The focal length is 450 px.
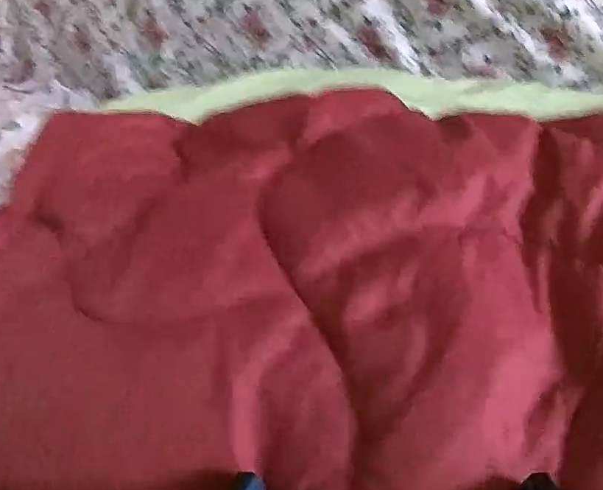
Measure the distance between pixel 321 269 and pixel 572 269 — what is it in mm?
93

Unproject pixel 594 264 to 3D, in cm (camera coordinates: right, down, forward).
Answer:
(10.9, 0.2, 14.6)

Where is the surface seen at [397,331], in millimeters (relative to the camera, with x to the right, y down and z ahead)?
(28, 26, 131)

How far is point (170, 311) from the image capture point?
153 mm

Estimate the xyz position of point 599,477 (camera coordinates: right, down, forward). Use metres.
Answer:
(0.081, 0.060, 0.092)

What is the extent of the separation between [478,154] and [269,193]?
93 mm

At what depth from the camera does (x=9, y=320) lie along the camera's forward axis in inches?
7.15

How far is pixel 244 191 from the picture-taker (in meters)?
0.204

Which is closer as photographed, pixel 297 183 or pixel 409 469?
pixel 409 469

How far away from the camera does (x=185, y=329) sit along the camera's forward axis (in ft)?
0.482

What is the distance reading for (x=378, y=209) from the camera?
0.554 feet

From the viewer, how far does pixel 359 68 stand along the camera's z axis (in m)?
0.521

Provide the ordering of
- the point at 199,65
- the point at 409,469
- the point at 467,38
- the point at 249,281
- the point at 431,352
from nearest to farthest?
the point at 409,469
the point at 431,352
the point at 249,281
the point at 467,38
the point at 199,65

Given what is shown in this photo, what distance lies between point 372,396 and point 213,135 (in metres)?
0.207

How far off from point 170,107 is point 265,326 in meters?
0.475

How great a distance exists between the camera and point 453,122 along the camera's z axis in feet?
0.737

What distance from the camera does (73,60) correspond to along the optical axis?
619 millimetres

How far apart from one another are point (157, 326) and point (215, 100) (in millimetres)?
427

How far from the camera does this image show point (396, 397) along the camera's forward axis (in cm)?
11.7

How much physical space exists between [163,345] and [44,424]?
0.054m

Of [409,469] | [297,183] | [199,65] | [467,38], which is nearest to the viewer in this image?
[409,469]

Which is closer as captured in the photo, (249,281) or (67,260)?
(249,281)

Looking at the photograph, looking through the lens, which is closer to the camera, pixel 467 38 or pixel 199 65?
pixel 467 38
